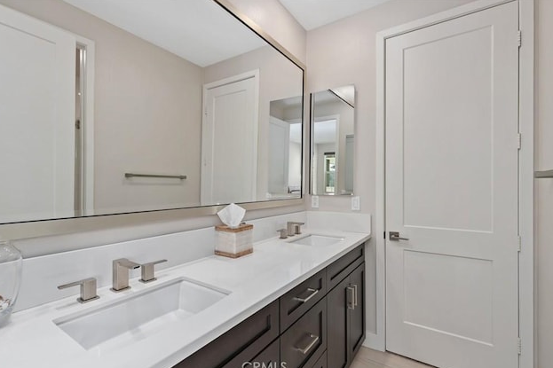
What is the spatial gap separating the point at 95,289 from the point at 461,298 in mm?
2075

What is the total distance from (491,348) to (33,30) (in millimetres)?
2728

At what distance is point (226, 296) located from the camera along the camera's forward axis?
97 centimetres

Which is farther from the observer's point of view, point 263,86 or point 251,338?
point 263,86

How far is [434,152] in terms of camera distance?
193 centimetres

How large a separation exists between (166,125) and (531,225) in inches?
81.8

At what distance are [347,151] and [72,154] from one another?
183 centimetres

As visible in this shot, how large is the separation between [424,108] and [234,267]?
1.68 metres

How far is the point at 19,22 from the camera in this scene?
85cm

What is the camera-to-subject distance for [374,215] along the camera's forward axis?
2150 millimetres

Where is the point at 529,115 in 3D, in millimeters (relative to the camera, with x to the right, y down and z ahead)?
(1465, -396, 1618)

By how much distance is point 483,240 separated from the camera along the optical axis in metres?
1.76

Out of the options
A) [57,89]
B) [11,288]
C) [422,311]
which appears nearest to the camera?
[11,288]

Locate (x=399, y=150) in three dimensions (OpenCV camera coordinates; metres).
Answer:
(0.90, -0.25, 2.05)

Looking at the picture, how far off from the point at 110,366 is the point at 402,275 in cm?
196

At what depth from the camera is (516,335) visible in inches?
65.3

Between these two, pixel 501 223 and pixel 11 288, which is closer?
pixel 11 288

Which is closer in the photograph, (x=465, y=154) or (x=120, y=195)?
(x=120, y=195)

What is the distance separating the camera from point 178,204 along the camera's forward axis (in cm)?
136

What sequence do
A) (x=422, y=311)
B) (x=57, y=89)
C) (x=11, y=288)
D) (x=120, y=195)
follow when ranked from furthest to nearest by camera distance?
1. (x=422, y=311)
2. (x=120, y=195)
3. (x=57, y=89)
4. (x=11, y=288)

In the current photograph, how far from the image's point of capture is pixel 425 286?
1.95 meters

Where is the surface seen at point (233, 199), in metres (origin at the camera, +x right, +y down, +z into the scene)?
(-0.27, 0.10, 1.70)

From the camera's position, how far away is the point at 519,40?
1.65m
